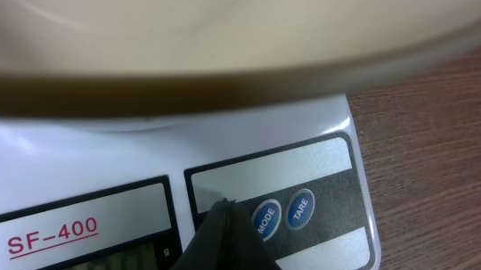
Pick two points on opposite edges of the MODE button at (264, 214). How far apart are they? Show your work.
Physical span ≈ 1.1 cm
Edges: (257, 207), (277, 228)
Span in the image = √((277 - 257)² + (228 - 207)²) = 29 px
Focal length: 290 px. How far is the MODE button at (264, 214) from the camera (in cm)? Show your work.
Depth = focal length · physical span / span in the image = 290 · 1.1 / 29 = 11.0 cm
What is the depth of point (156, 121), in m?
0.09
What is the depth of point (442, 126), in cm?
16.3
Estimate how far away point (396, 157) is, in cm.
14.9
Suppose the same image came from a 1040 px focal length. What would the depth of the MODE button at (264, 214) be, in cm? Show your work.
Depth = focal length · physical span / span in the image = 1040 · 1.1 / 29 = 39.4 cm
